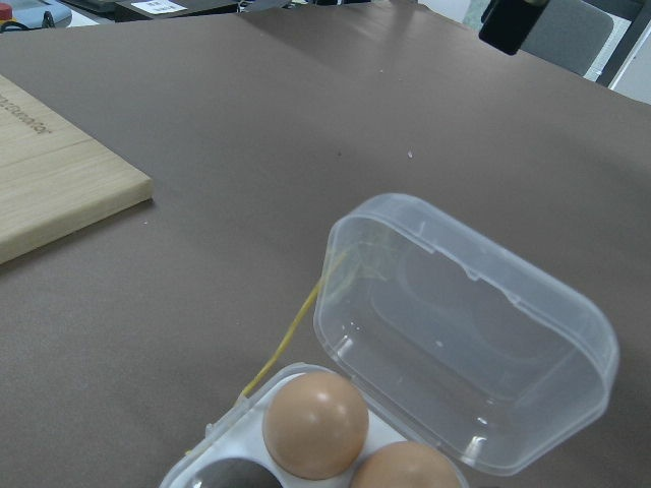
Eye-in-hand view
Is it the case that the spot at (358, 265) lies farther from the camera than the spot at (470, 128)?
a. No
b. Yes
a
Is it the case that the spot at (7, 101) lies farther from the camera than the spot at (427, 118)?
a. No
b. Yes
a
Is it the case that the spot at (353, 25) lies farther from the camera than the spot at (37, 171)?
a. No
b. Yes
b
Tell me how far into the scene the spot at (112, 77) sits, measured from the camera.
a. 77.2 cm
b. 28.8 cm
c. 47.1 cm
c
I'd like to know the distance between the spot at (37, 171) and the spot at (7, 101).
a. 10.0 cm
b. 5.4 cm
a
